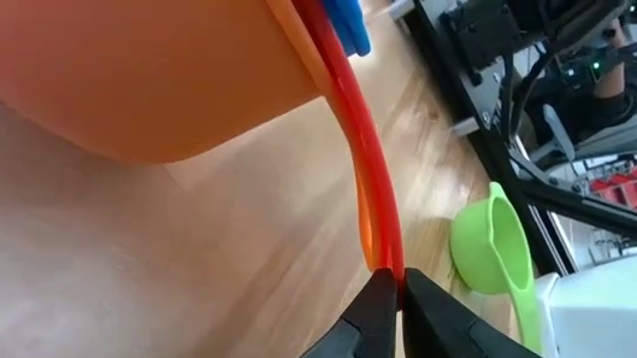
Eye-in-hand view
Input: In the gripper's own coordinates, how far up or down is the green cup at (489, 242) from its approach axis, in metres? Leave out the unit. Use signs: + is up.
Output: -0.036
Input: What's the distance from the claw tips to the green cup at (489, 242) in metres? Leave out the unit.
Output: 0.138
